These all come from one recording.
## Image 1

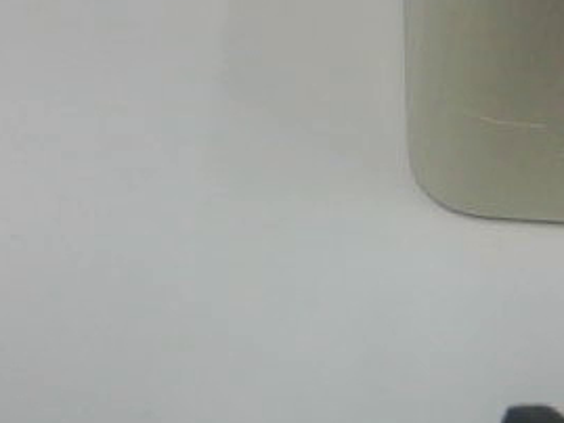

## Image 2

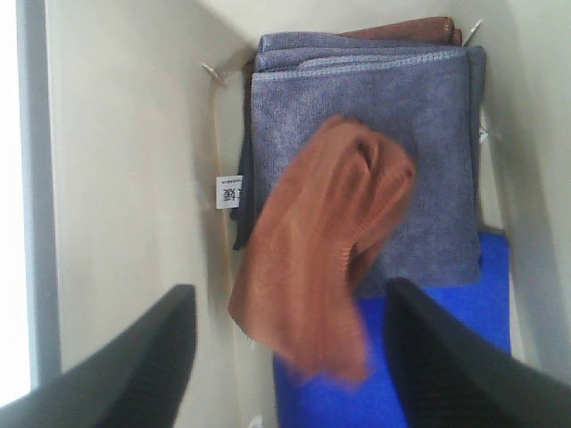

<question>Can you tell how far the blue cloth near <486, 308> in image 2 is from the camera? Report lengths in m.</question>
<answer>0.314 meters.</answer>
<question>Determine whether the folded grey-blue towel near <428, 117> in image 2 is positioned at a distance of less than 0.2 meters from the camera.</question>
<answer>No.</answer>
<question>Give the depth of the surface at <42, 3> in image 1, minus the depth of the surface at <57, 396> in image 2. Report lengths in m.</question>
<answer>0.468 meters.</answer>
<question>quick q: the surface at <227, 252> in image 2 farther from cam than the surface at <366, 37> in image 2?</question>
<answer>Yes.</answer>
